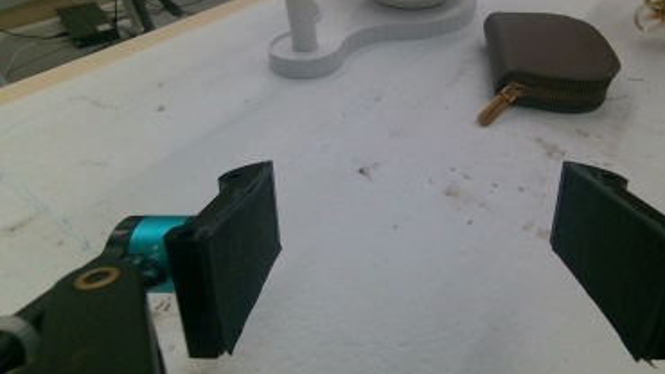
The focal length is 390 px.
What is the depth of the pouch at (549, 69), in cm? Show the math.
Real span ≈ 8.4 cm
Edge pixels: (491, 69), (619, 69)
Apparent span = 619 - 491 = 128 px
Distance from the camera = focal length × real span / apparent span = 390 × 8.4 / 128 = 25.6 cm
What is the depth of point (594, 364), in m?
0.148
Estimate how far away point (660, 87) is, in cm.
29.8
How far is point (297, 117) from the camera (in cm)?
26.3
